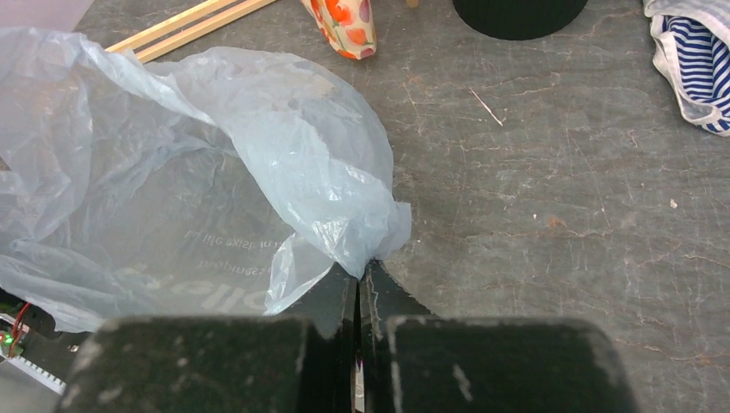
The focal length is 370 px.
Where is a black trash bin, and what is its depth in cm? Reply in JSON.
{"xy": [508, 19], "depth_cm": 46.5}
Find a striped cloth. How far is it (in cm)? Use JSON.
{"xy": [690, 21], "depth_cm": 43.6}
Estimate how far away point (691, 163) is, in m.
0.410
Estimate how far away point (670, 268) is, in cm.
38.0
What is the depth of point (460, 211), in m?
0.436
